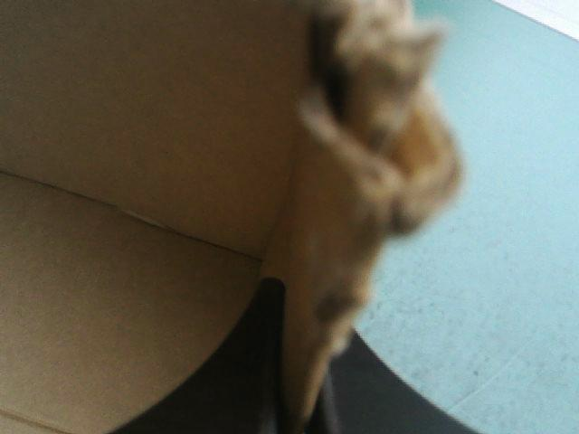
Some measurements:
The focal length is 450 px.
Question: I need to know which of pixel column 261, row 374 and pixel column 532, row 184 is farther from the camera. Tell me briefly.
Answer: pixel column 532, row 184

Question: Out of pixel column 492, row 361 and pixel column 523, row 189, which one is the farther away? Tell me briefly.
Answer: I think pixel column 523, row 189.

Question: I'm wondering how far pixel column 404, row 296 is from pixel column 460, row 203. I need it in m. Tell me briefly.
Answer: I get 0.069 metres.

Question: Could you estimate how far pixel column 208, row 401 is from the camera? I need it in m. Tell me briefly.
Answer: Approximately 0.067 metres.

